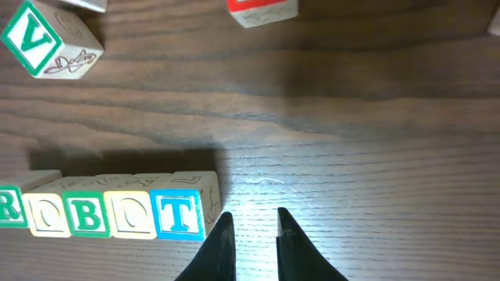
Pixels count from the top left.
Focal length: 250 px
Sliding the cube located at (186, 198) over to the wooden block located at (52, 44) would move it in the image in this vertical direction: up.
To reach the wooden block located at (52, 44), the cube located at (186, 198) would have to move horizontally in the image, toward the left.
